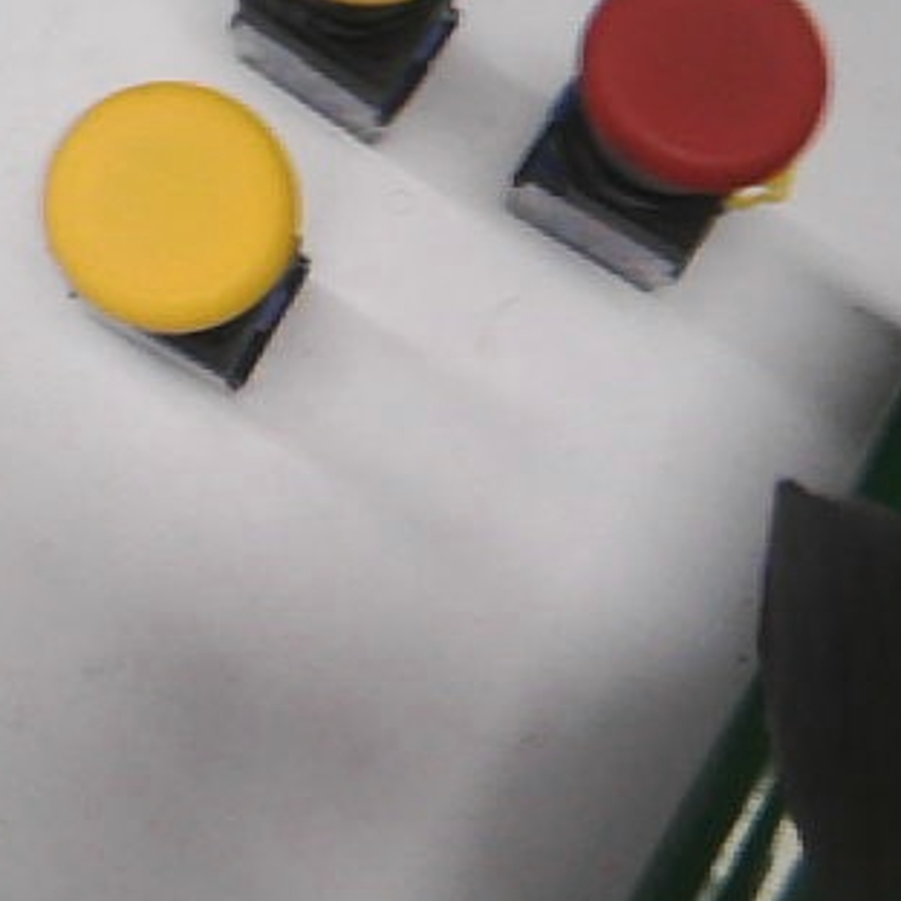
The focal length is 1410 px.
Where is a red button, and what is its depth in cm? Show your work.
Location: (703, 67)
Endpoints: (581, 75), (827, 75)
Span in pixels = 827 - 581 = 246 px
True span ≈ 3.8 cm
Depth = focal length * true span / span in pixels = 1410 * 3.8 / 246 = 21.8 cm
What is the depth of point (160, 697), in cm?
26.4
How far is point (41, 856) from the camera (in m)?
0.257
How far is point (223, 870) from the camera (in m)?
0.258
